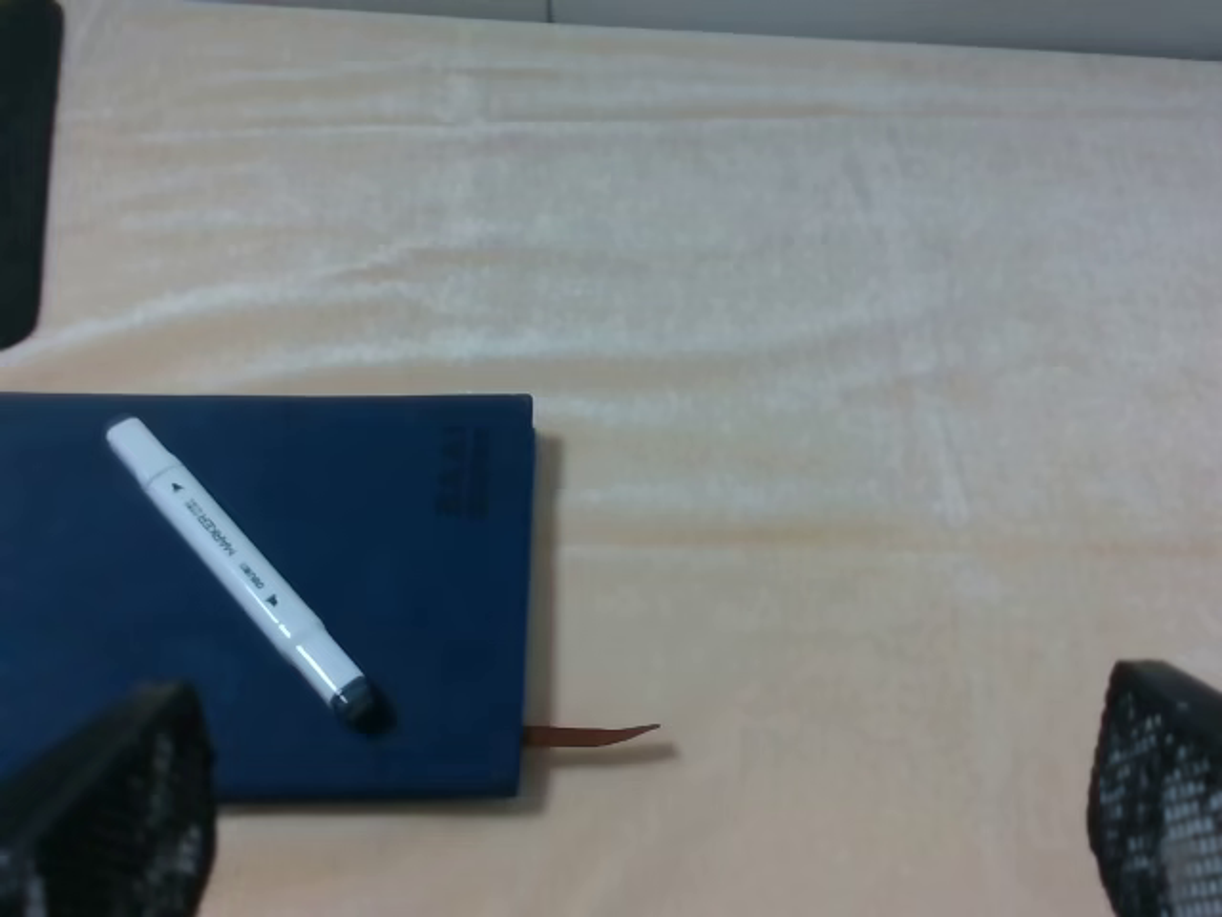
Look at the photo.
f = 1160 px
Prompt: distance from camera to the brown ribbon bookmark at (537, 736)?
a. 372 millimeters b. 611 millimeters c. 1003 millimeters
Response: a. 372 millimeters

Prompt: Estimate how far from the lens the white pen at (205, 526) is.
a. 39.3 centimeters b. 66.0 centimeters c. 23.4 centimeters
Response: a. 39.3 centimeters

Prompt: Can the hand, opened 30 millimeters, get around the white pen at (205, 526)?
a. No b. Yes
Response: b. Yes

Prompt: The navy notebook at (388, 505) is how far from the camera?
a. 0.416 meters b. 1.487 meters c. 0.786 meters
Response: a. 0.416 meters

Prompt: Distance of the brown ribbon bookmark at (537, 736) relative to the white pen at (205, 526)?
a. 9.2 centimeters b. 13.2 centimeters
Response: b. 13.2 centimeters

